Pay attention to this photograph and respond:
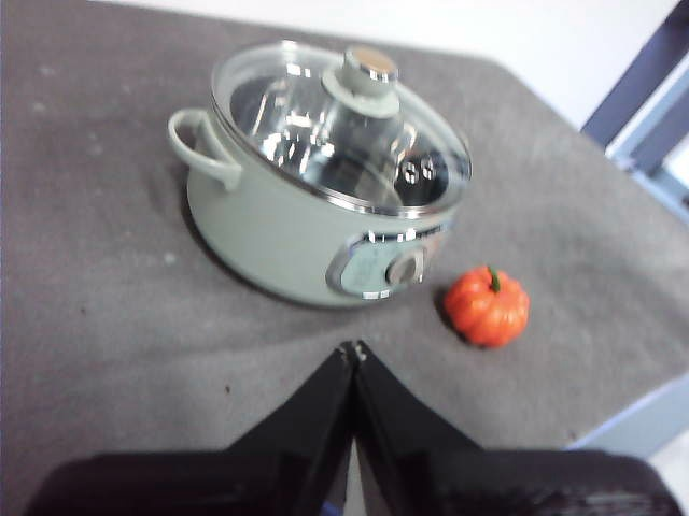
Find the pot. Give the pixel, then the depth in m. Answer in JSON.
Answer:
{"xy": [291, 215], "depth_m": 0.359}

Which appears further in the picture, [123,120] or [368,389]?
[123,120]

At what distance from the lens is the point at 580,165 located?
91.6cm

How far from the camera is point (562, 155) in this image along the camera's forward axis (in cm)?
91.8

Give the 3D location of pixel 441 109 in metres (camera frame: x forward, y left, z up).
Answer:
(0.871, -0.159, 0.267)

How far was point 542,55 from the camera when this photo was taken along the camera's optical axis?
4.371 ft

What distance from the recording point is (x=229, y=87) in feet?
1.32

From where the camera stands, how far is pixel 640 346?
0.59 m

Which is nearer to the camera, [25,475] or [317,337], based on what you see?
[25,475]

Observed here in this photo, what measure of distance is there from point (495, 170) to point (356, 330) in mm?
446

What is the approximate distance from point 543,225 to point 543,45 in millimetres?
820

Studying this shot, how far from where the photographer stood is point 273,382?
1.269ft

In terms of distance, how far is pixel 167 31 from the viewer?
0.70 m

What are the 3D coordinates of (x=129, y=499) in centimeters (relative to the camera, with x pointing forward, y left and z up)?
(5.2, 2.4, -2.6)

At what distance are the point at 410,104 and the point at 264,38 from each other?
41.4 centimetres

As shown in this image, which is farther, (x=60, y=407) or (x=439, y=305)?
(x=439, y=305)

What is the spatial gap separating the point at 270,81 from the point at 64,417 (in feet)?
1.06

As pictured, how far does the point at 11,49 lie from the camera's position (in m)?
0.54
